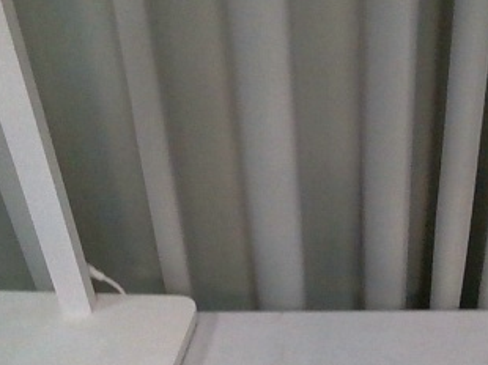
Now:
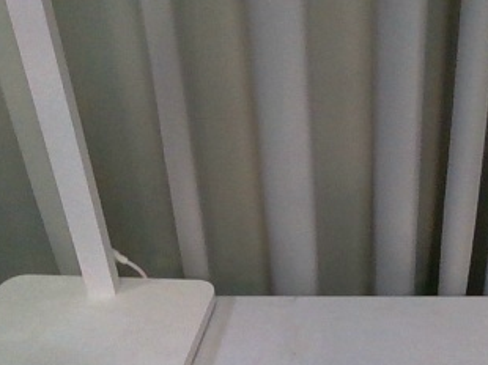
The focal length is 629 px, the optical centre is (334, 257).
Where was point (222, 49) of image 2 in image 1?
[201, 52]
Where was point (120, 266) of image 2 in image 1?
[96, 282]
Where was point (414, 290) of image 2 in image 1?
[406, 302]
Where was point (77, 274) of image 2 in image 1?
[51, 291]
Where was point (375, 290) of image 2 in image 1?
[365, 303]
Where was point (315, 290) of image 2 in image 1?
[302, 302]
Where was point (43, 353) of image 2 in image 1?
out of view
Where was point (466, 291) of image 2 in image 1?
[460, 304]
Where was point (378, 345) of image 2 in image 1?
[368, 364]
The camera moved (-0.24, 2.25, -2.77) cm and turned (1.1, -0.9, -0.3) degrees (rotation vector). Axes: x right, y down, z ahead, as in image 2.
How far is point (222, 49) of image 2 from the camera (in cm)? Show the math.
In image 1: (201, 52)
Lens distortion: small
Corrected for the turn = (201, 52) rotated by (-1.1, 0.9, 0.3) degrees = (213, 65)
Disparity in y = 65 − 49 = 16 px
Pixels from centre = 65 − 257 = -192 px
Depth = (focal length × move down − pixels from centre × move ahead) ÷ disparity = (629 × 2.25 − (-192) × (-2.77)) ÷ 16 = (1415.25 − 531.84) ÷ 16 = 883.41 ÷ 16 = 55.2 cm
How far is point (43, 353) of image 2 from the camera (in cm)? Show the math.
In image 1: out of view, so can't triangulate
Estimated depth ≈ 51.0 cm
